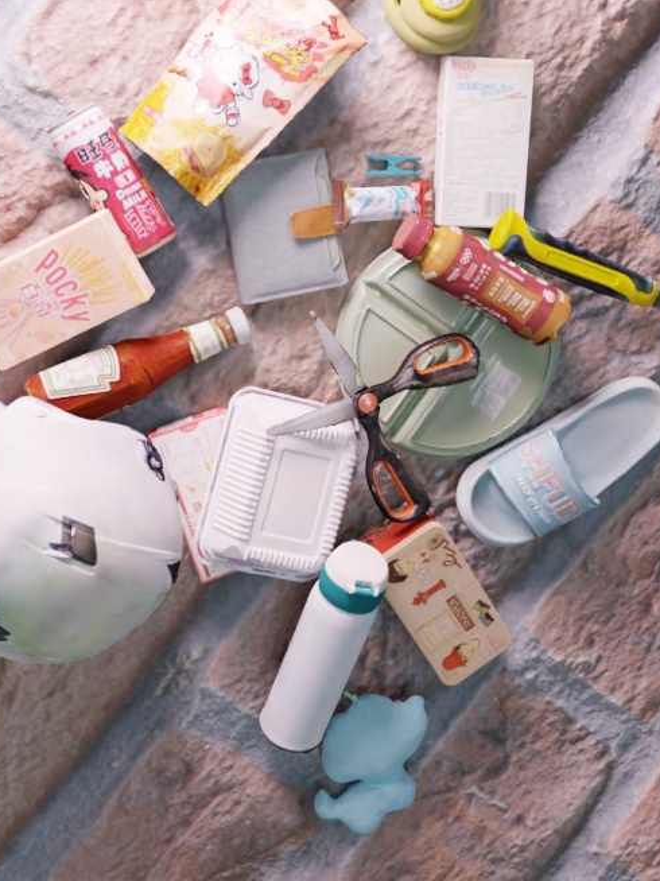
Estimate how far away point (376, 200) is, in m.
1.133
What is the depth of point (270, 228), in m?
1.113
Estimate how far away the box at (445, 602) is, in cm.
122.9
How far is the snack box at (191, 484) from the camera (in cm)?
117.4
